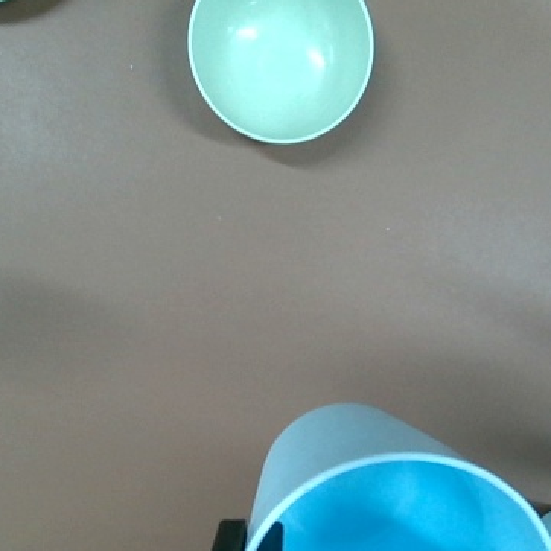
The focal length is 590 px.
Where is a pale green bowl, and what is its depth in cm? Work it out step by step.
Location: (279, 50)
Opposite edges: (191, 62), (372, 62)
Apparent size = 372 - 191 = 181 px
Real size: about 13.3 cm
Depth = focal length * real size / apparent size = 590 * 13.3 / 181 = 43.4 cm
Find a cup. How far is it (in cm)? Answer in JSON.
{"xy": [394, 521], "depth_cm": 21.4}
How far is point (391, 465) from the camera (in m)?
0.218
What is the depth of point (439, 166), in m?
0.506
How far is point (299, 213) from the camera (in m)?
0.504
